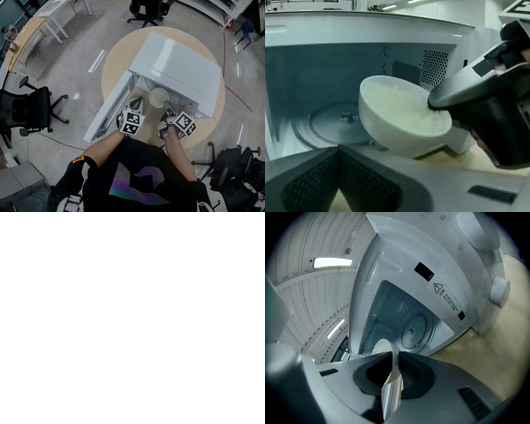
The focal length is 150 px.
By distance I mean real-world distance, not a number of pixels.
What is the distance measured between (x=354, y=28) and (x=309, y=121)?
0.24m

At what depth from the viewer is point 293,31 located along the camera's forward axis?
0.344 ft

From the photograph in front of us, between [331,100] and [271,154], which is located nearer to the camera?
[271,154]

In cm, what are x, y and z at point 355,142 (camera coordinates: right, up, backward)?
(-7.3, -6.8, -26.7)

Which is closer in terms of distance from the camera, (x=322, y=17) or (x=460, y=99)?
(x=322, y=17)

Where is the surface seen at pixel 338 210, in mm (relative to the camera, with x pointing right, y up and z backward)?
(-71, -160, -195)

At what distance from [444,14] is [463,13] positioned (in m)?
0.69

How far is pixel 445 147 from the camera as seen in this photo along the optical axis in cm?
36.5

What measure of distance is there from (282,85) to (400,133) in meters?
0.33

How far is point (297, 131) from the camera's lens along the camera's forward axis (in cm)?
24.4

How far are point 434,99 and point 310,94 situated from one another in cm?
34.4

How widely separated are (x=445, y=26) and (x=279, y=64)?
348 millimetres

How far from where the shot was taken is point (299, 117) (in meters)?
0.28

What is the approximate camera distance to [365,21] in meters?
0.14

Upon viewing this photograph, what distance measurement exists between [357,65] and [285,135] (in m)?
0.28

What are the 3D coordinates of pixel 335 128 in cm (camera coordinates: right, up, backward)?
(-12.3, -5.1, -29.2)

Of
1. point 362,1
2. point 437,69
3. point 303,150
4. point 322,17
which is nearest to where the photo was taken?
point 322,17

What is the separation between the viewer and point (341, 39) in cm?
13.6

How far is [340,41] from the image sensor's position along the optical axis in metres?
0.14

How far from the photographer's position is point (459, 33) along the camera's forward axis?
0.23 meters

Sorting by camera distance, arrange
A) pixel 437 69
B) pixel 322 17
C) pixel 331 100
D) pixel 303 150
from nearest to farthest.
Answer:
pixel 322 17 < pixel 303 150 < pixel 437 69 < pixel 331 100

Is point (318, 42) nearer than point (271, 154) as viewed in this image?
Yes

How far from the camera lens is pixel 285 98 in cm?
29.8
